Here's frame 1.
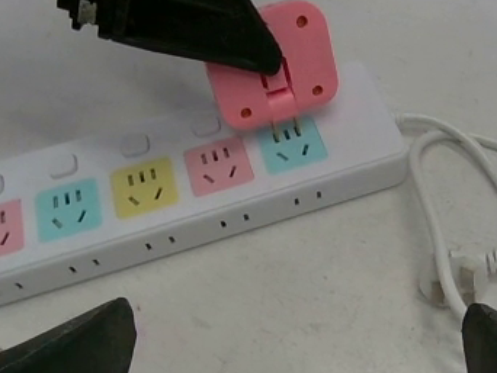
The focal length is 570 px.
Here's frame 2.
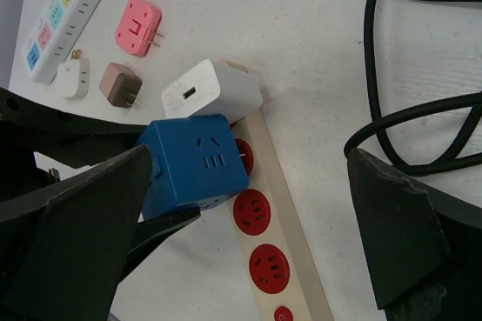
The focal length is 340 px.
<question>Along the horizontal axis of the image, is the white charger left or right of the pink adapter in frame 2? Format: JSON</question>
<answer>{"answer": "right"}</answer>
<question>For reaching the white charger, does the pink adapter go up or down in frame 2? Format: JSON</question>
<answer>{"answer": "down"}</answer>
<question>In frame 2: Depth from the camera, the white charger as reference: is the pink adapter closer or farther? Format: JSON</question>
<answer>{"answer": "farther"}</answer>
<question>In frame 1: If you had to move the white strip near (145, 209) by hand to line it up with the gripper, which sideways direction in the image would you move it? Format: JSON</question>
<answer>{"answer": "right"}</answer>
